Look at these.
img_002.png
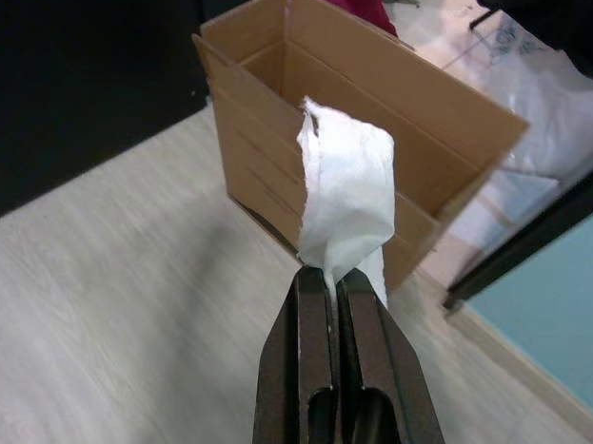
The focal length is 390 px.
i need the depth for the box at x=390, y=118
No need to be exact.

It's roughly 23 inches from the lens.

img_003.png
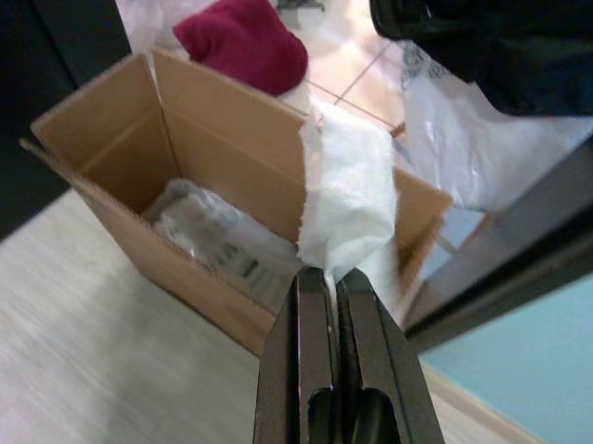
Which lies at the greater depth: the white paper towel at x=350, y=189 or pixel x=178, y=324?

Pixel x=178, y=324 sits farther back.

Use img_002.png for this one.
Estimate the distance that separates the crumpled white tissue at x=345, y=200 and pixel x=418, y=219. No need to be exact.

Just about 13 inches.

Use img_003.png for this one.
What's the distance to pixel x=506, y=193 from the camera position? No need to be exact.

Its depth is about 23 inches.

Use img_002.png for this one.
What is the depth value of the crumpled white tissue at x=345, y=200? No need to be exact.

Somewhere near 3 inches.

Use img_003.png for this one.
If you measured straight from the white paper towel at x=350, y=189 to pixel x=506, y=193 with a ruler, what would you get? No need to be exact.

Looks like 23 inches.

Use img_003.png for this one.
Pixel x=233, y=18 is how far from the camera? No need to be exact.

35 inches from the camera.

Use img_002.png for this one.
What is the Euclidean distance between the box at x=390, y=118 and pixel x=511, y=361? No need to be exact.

Looks like 19 inches.

